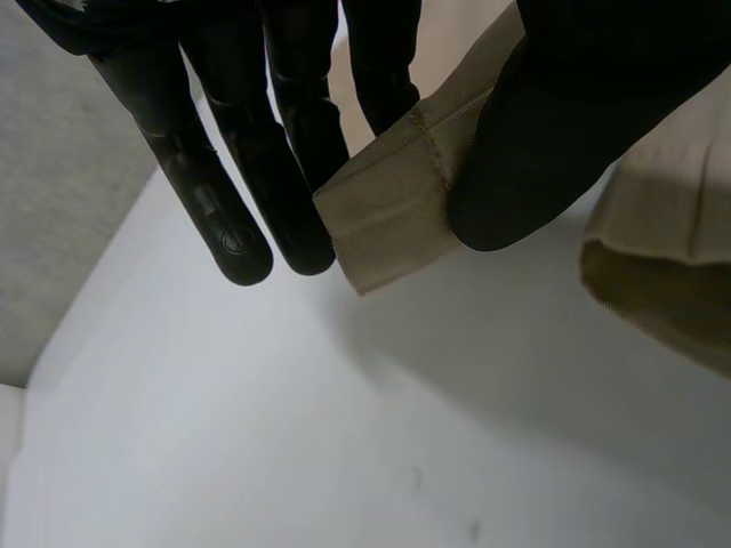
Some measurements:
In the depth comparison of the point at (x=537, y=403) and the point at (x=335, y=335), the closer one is the point at (x=537, y=403).
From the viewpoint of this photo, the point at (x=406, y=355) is 0.175 metres away.
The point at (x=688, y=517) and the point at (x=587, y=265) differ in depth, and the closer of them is the point at (x=688, y=517).
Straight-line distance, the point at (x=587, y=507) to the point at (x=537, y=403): 0.030 metres.
